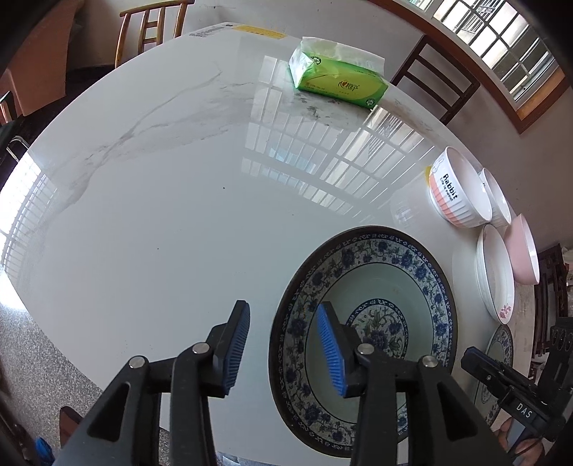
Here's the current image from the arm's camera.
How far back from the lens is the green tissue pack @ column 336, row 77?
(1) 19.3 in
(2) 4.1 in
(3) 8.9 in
3
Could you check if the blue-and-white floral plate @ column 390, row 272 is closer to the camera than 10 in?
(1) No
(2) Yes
2
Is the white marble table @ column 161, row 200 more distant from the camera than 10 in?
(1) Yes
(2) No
2
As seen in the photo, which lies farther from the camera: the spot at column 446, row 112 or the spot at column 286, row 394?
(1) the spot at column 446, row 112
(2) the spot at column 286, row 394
1
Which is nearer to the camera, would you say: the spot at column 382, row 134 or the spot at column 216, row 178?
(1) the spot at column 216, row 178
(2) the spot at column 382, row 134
1
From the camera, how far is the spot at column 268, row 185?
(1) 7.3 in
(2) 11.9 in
1
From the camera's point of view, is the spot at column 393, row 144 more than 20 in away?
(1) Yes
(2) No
2
